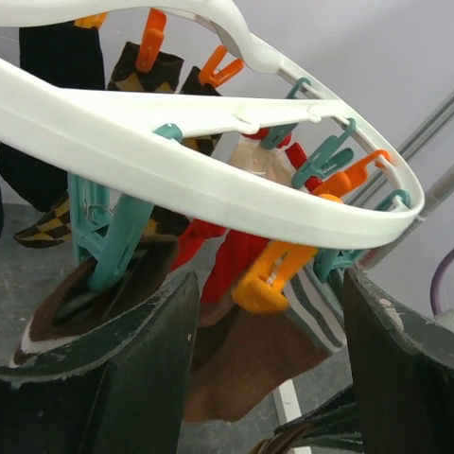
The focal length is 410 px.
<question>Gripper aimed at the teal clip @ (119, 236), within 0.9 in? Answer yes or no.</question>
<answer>No.</answer>
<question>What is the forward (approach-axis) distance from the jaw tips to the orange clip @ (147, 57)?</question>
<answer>The along-axis distance from the fingertips to the orange clip @ (147, 57) works out to 0.26 m.</answer>
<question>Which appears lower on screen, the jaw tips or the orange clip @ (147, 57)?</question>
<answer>The jaw tips are lower in the photo.</answer>
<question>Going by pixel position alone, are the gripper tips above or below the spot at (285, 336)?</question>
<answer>In the picture, the gripper tips are above the spot at (285, 336).</answer>
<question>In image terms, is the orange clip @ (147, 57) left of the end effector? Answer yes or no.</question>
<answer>Yes.</answer>
